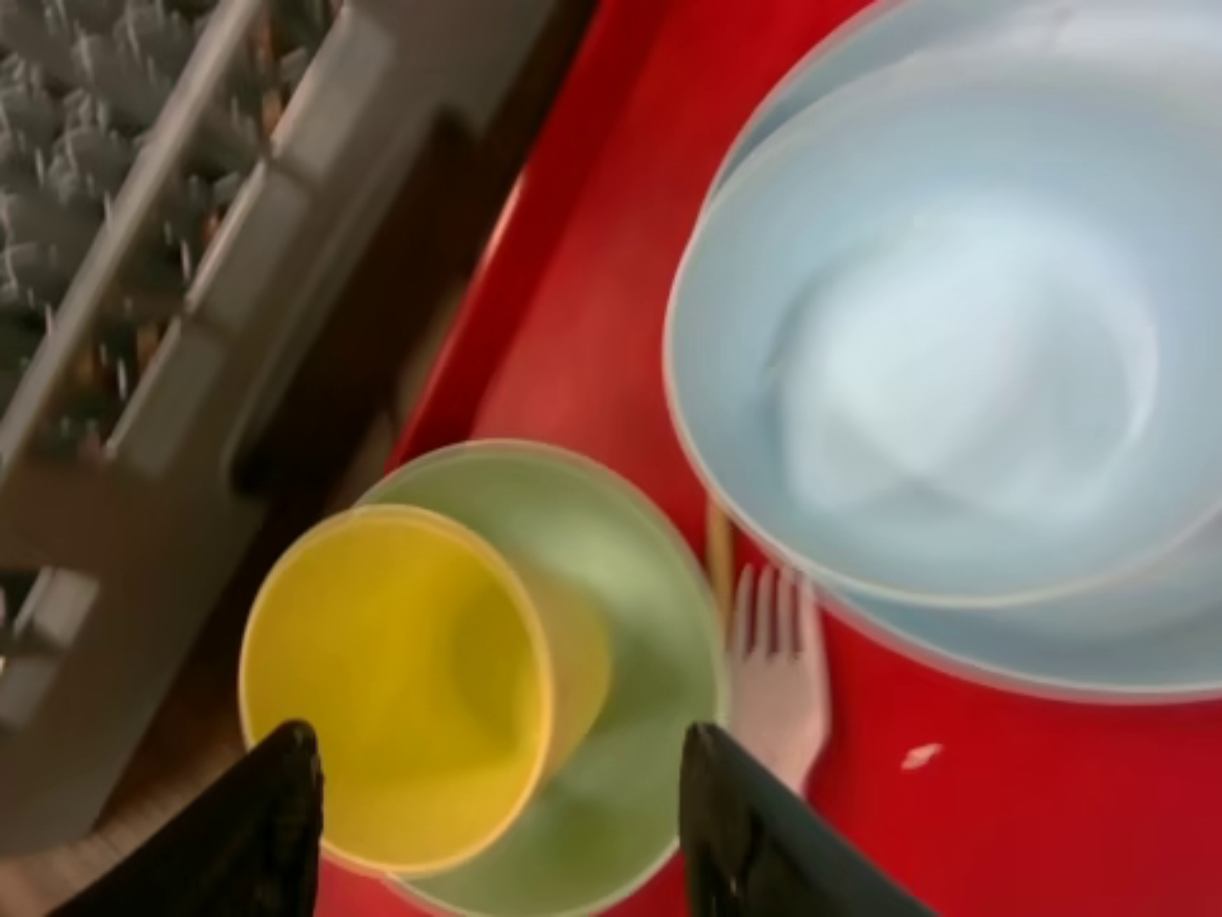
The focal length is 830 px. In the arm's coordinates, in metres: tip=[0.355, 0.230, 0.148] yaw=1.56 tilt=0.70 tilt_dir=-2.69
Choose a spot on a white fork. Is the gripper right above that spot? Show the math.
White fork: at (775, 640)
Going straight down, the gripper lands at: (679, 675)
Offset right in the picture ~ 0.024 m
Offset up in the picture ~ 0.008 m
Picture right, in the arm's axes = (cos(yaw), sin(yaw)) = (cos(1.56), sin(1.56)) = (0.011, 1.000)
Picture up, in the arm's axes = (-sin(yaw), cos(yaw)) = (-1.000, 0.011)
Move = offset right * picture right + offset up * picture up = 0.024 * (0.011, 1.000) + 0.008 * (-1.000, 0.011) = (-0.008, 0.024) m
Goal = tip + move = (0.355, 0.230) + (-0.008, 0.024) = (0.347, 0.254) m
Distance to move = sqrt((-0.008)**2 + 0.024**2) = 0.025 m
Lined up (within 0.02 m)? 0.025 >= 0.02, so no
